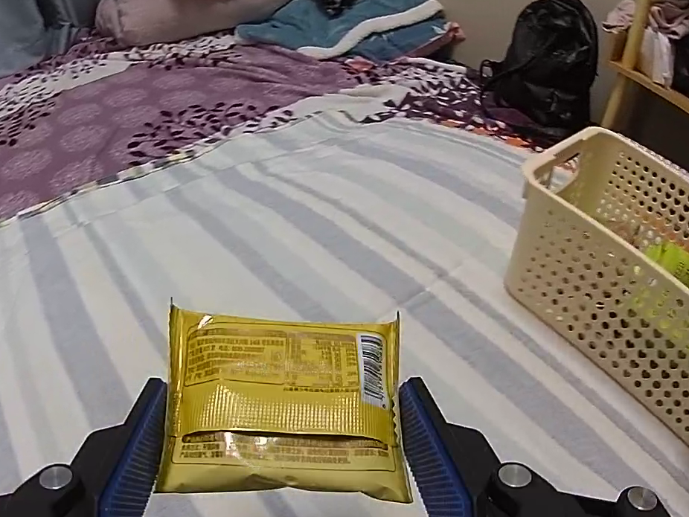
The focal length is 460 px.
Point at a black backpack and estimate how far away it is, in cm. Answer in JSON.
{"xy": [545, 78], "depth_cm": 78.8}
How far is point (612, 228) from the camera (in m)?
0.374
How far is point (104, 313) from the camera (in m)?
0.336
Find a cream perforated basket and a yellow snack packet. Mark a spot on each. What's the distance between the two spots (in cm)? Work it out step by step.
Cream perforated basket: pixel (631, 317), depth ≈ 23.7 cm
Yellow snack packet: pixel (271, 404), depth ≈ 11.0 cm
Offset in the image plane ≈ 23.3 cm
Depth offset = 23.7 - 11.0 = 12.7 cm
Total distance = √(offset in the image plane² + depth offset²) = √(23.3² + 12.7²) = 26.5 cm
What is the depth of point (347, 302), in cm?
33.3
